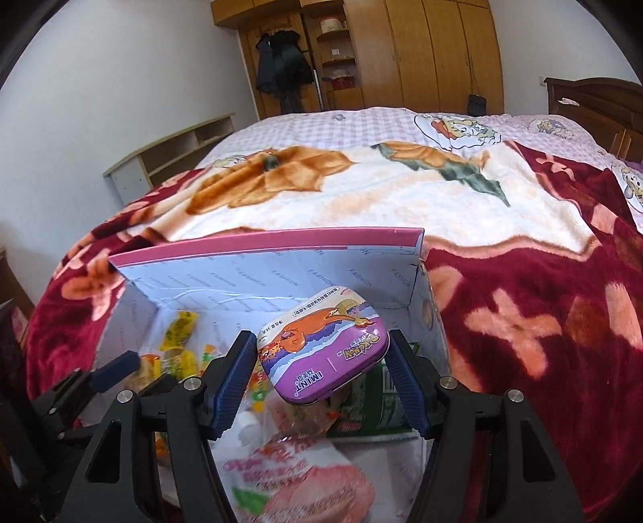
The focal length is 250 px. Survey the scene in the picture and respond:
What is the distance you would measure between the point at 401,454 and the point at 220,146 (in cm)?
108.3

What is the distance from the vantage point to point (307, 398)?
0.092m

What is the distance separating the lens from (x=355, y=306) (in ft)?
0.381

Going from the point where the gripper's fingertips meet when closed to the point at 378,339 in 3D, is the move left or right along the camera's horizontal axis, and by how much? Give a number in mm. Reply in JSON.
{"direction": "right", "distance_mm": 23}

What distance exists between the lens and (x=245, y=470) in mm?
91

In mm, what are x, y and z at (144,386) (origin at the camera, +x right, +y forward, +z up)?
(-151, 152, -99)

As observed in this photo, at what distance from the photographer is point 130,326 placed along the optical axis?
20.1cm

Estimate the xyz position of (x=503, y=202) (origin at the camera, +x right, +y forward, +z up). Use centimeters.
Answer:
(29.8, 31.6, 11.0)

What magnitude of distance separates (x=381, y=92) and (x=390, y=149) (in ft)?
7.213

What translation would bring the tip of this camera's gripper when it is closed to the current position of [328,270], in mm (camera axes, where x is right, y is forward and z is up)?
(3, 32, 36)

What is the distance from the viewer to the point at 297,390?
0.307 feet

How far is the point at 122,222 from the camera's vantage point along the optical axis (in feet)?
1.226

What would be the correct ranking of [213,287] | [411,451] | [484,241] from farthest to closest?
[484,241] → [213,287] → [411,451]

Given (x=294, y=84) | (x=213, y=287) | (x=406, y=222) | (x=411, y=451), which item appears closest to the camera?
(x=411, y=451)

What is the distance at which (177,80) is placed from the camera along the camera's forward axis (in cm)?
139.4

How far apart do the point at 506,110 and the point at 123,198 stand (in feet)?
11.662

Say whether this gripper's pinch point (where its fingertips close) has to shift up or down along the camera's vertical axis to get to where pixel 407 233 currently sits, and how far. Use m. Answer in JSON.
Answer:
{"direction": "up", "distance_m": 0.056}

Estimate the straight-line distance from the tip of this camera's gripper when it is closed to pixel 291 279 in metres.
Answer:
0.059

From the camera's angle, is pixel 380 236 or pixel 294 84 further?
pixel 294 84

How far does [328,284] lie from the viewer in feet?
0.569

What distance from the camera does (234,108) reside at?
229.6 centimetres

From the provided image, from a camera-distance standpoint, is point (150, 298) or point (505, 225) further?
point (505, 225)

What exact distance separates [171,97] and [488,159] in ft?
7.335

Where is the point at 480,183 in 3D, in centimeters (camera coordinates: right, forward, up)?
(29.2, 36.8, 16.0)

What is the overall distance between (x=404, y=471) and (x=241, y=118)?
127.53 inches

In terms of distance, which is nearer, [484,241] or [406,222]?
[484,241]
